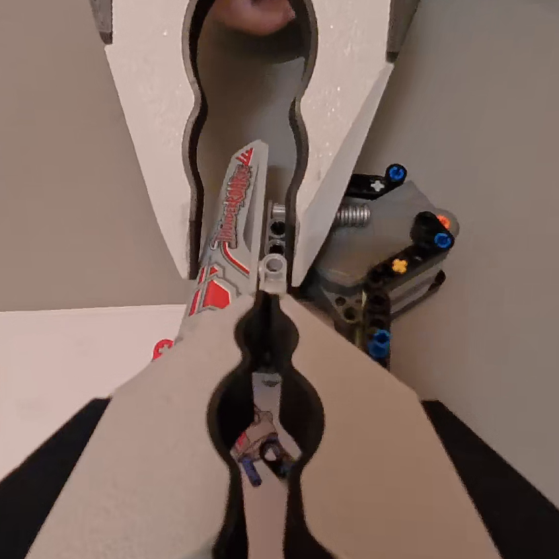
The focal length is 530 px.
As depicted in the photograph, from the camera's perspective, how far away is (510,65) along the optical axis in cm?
25.1

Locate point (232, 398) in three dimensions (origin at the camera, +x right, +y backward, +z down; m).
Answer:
(-0.009, -0.099, 0.024)

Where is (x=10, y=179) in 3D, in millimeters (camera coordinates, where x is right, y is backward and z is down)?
(-105, -215, -37)

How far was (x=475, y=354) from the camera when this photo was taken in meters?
0.205

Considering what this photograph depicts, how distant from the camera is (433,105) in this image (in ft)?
0.790

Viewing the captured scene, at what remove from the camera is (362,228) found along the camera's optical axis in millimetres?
180

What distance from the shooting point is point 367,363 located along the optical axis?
106 mm

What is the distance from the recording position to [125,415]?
90mm

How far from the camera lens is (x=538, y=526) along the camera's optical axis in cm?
7.0

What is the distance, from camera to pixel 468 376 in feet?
0.661

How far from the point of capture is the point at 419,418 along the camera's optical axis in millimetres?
91
